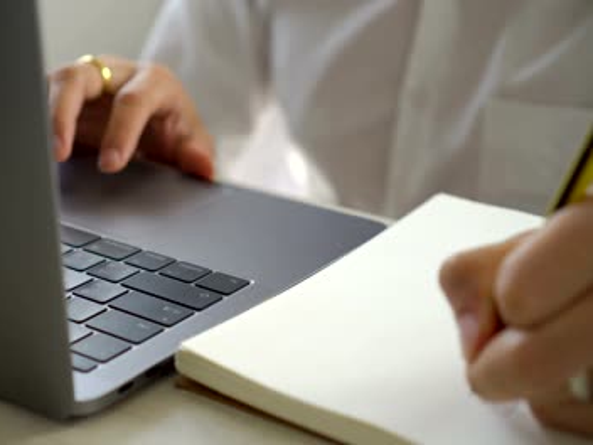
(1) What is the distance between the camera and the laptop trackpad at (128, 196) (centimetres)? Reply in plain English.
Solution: It's 68.1 cm away.
